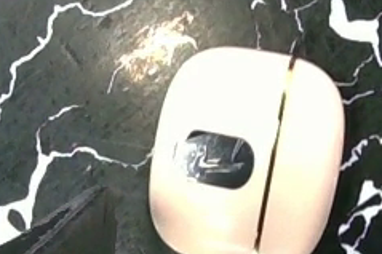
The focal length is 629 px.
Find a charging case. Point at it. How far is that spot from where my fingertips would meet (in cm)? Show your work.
Where the fingertips would meet: pixel (249, 202), depth ≈ 14.9 cm
Charging case: pixel (251, 158), depth ≈ 14.7 cm
Ahead = object depth - fingertip depth = 14.7 - 14.9 = -0.2 cm
Right of the fingertips ≈ 0.0 cm
Down from the fingertips ≈ -1.0 cm
Total distance = sqrt(ahead^2 + right^2 + down^2) = sqrt((-0.2)^2 + 0.0^2 + (-1.0)^2) = 1.0 cm
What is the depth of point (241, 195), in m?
0.144
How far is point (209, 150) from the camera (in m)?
0.151
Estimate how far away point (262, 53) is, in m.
0.152
